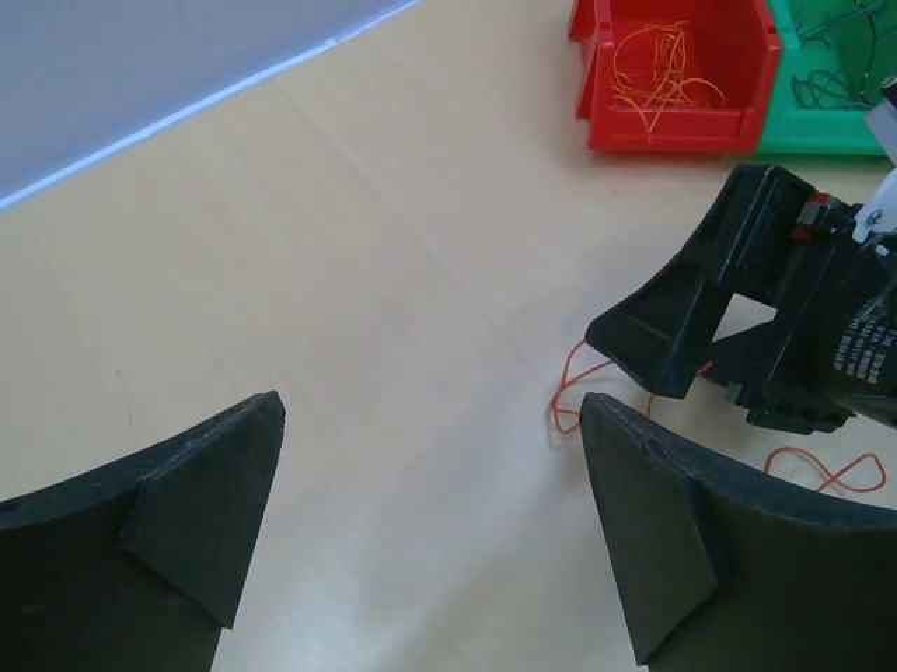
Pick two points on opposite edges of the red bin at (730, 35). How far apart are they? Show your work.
Real size ≈ 12.4 cm
Edge pixels: (583, 76), (775, 76)
Apparent size = 775 − 583 = 192 px
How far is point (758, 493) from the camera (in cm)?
7.9
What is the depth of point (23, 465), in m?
0.319
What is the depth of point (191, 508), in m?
0.100
